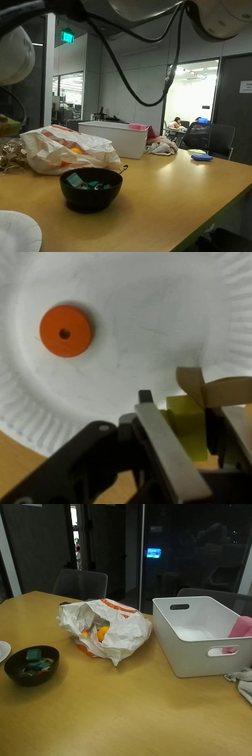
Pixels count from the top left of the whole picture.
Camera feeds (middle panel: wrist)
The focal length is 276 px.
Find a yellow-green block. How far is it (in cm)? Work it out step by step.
Position in the image: (193, 421)
Edge pixels: (172, 396), (207, 450)
Span in the image = √((207 − 172)² + (450 − 396)²) = 64 px
True span ≈ 3.1 cm
Depth = focal length × true span ÷ span in the image = 276 × 3.1 ÷ 64 = 13.4 cm
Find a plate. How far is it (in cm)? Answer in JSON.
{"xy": [146, 308], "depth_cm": 19.9}
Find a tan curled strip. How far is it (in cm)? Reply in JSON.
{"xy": [229, 391], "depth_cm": 12.2}
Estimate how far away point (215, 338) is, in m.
0.20
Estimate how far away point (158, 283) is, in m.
0.19
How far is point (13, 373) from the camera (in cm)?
21.1
